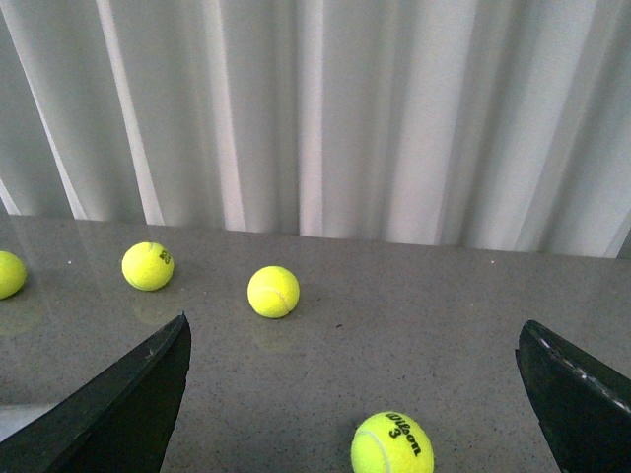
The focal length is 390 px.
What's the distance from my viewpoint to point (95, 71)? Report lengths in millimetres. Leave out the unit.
620
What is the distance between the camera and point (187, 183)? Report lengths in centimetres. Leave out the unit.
71.8
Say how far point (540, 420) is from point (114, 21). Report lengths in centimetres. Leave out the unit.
66.9
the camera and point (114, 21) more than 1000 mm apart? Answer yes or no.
No.
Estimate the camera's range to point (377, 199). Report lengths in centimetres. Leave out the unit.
68.9
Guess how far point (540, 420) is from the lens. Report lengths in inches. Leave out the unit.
3.6
